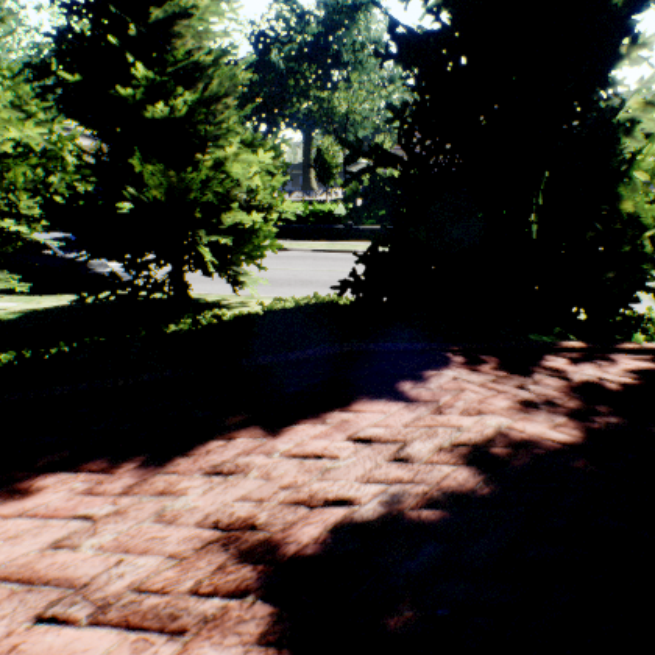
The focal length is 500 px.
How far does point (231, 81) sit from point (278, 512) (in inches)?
284

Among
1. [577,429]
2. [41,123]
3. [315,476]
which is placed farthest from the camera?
[41,123]

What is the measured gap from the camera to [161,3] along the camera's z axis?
7924 millimetres

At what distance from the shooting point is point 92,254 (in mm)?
8580

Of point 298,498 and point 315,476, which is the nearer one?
point 298,498

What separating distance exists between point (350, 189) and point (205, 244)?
2.47 meters

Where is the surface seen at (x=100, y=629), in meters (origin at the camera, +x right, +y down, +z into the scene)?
(-0.79, 1.06, 2.02)

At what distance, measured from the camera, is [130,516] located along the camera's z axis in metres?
2.62

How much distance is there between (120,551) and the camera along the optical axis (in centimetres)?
240

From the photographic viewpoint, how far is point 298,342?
5036 millimetres

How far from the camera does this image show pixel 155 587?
7.18ft

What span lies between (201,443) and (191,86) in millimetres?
7429

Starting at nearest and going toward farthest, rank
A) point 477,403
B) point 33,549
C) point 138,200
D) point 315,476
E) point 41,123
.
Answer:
1. point 33,549
2. point 315,476
3. point 477,403
4. point 138,200
5. point 41,123

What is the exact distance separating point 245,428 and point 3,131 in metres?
9.77

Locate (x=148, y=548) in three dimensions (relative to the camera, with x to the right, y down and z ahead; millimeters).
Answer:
(-754, 944, 2403)

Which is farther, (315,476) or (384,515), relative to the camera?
(315,476)

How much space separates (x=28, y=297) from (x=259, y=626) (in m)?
15.3

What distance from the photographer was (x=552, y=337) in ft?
16.7

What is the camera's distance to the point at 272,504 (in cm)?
262

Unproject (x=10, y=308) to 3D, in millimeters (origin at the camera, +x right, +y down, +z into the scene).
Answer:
(-5946, -445, 10311)

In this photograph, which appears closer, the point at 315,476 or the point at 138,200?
the point at 315,476

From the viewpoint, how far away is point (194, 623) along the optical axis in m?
2.01

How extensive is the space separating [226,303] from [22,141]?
233 inches
